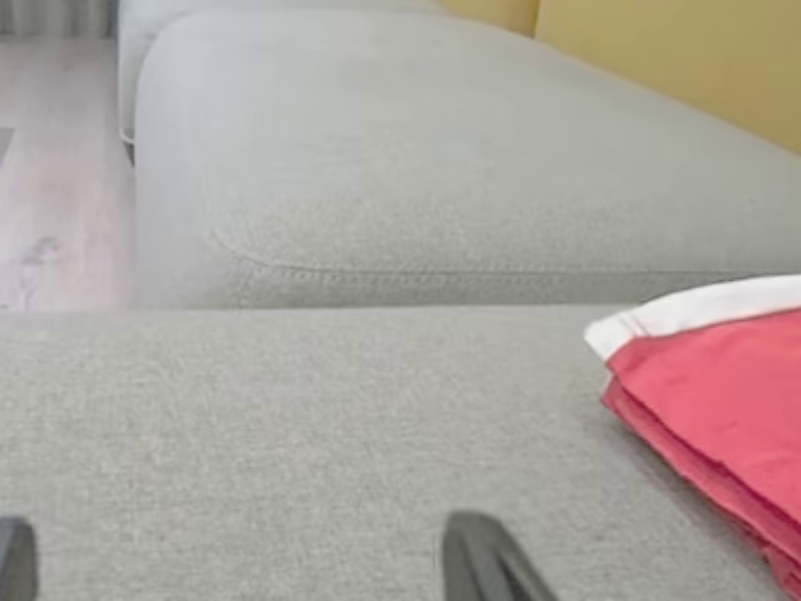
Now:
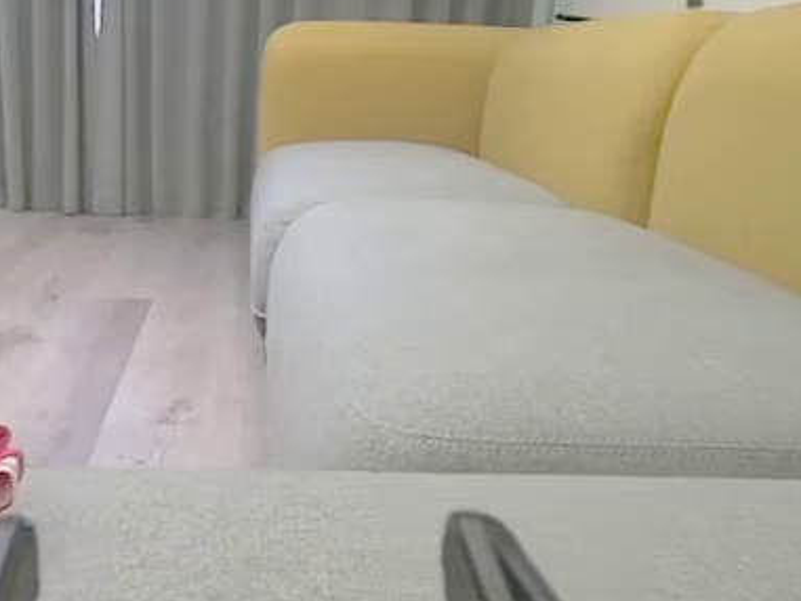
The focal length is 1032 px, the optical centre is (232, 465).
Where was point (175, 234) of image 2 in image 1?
[39, 55]
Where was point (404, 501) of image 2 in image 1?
[261, 342]
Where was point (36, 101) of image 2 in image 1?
out of view
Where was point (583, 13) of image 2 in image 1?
out of view
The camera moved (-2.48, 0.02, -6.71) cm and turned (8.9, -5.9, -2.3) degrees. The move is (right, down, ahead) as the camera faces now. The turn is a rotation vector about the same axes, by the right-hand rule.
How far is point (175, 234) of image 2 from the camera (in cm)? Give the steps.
Same point in image 1: (39, 55)
Lens distortion: small
Corrected for the turn = (39, 55) rotated by (-8.9, 5.9, 2.3) degrees = (166, 230)
Disparity in x = 166 - 175 = -9 px, too small to triangulate
Depth ~ 332.2 cm
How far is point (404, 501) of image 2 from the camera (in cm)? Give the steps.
Same point in image 1: (261, 342)
Lens distortion: small
Corrected for the turn = (261, 342) rotated by (-8.9, 5.9, 2.3) degrees = (369, 506)
Disparity in x = 369 - 404 = -35 px
Pixels from centre = 369 - 232 = 137 px
Depth = (focal length * move right - pixels from centre * move ahead) / disparity = (1032 * (-2.48) - 137 * (-6.71)) / (-35) = (-2559.36 - (-919.27)) / (-35) = -1640.09 / (-35) = 46.9 cm
